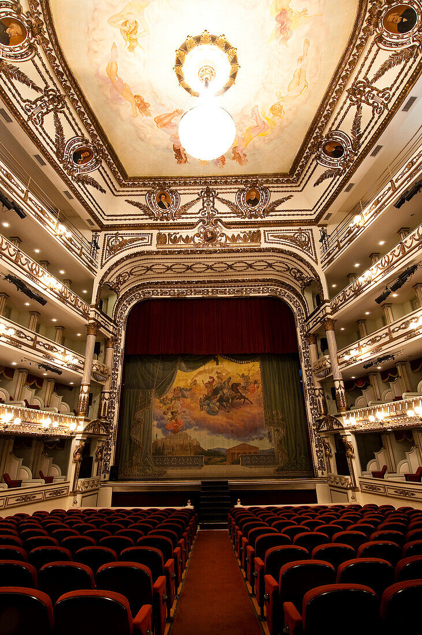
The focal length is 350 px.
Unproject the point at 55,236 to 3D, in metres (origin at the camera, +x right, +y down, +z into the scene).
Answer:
(-5.53, -2.87, 12.46)

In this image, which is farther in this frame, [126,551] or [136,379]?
[136,379]

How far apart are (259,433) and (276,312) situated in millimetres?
6347

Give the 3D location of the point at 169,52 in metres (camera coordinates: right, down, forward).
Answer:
(-1.31, -8.35, 11.01)

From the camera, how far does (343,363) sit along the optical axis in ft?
45.8

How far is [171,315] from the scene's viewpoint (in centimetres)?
1891

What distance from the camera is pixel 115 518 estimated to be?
646 cm

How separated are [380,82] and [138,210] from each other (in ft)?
33.6

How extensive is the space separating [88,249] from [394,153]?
12363mm

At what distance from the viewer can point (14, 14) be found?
8.92m

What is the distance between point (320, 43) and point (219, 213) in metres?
6.94

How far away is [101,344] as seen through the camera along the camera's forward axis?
17.1 meters

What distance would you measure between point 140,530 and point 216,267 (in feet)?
44.9

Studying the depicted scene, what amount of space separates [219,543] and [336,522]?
4010 millimetres

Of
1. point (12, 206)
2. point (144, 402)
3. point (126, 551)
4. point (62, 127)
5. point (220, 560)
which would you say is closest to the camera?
point (126, 551)

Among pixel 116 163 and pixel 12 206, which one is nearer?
pixel 12 206

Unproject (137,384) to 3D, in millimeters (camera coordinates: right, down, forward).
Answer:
(-3834, 3517, 18297)

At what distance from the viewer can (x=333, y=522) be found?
519cm

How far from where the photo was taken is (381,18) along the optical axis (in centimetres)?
936

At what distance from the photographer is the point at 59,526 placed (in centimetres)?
519

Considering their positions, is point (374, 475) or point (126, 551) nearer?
point (126, 551)

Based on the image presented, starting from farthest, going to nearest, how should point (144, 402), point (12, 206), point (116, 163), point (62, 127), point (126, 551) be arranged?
point (144, 402)
point (116, 163)
point (62, 127)
point (12, 206)
point (126, 551)

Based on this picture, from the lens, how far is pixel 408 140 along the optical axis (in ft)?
38.0
